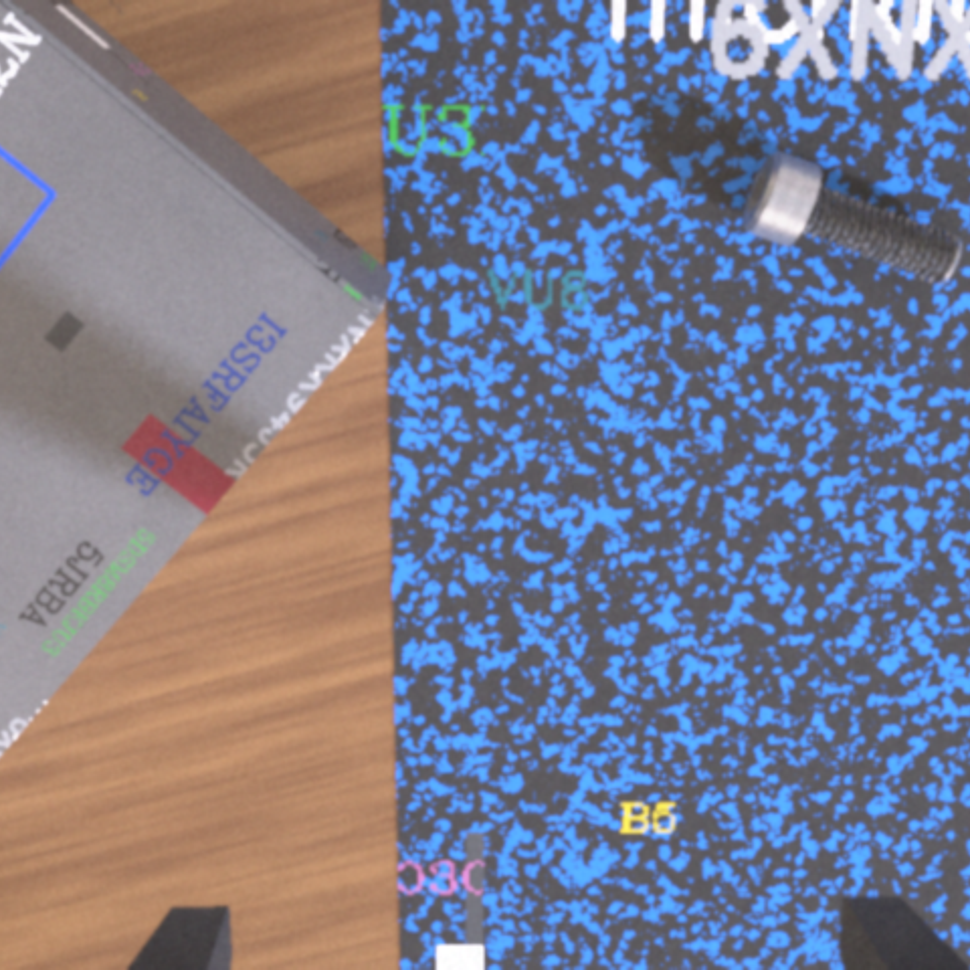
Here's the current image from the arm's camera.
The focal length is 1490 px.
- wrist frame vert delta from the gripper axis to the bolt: Up by 8 cm.
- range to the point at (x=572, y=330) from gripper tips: 9 cm.
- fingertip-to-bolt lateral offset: Right by 5 cm.
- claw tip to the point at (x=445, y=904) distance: 8 cm.
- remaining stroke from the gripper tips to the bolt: 6 cm.
